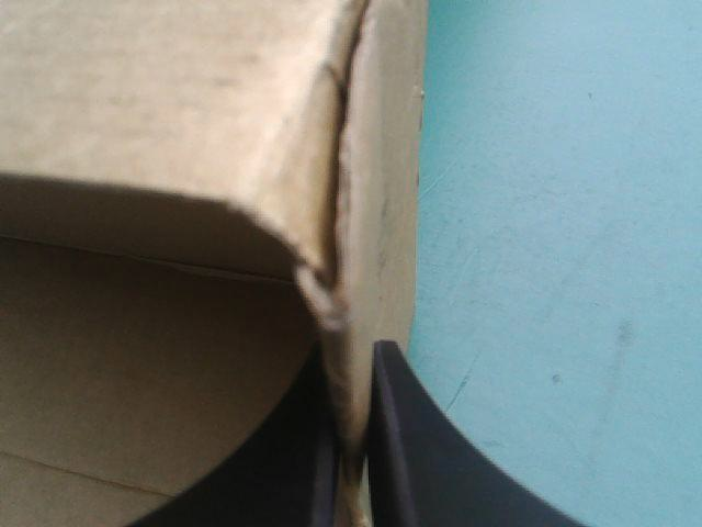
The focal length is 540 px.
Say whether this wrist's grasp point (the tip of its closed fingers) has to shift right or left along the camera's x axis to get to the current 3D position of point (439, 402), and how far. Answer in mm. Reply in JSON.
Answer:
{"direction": "right", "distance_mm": 35}

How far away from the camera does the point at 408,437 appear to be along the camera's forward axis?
81 mm

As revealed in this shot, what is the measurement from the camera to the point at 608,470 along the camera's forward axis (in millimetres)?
205

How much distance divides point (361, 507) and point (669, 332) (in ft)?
0.596

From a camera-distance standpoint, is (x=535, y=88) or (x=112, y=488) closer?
(x=112, y=488)

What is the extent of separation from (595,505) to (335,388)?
15.7cm

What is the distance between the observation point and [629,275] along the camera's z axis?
0.811 feet

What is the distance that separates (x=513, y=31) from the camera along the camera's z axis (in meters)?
0.340

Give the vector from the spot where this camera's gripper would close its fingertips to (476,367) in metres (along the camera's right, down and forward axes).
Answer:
(0.052, 0.023, 0.108)

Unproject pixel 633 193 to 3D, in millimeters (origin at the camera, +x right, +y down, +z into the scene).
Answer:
(140, -22, 270)

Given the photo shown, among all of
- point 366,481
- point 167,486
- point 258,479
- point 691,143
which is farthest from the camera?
point 691,143

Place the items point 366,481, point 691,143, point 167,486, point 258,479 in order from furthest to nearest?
point 691,143, point 167,486, point 366,481, point 258,479

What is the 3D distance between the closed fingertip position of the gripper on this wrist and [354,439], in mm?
25

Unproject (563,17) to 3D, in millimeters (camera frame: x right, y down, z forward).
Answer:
(134, -139, 344)

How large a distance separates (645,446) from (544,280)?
76 millimetres

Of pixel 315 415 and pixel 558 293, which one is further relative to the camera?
pixel 558 293

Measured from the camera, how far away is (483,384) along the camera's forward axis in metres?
0.226

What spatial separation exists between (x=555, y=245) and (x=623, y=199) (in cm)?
4.5

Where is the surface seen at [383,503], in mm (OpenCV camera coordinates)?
(5, 40, 82)

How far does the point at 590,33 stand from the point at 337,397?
12.64 inches

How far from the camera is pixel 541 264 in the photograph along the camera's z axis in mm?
254

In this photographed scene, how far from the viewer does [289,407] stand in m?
0.089

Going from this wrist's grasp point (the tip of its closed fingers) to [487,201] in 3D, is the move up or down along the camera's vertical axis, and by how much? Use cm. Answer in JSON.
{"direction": "up", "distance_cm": 5.1}

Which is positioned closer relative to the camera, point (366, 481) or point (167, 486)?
point (366, 481)

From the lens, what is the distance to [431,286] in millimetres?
253

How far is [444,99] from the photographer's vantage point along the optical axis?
0.316 metres

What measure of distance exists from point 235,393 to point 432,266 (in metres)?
0.107
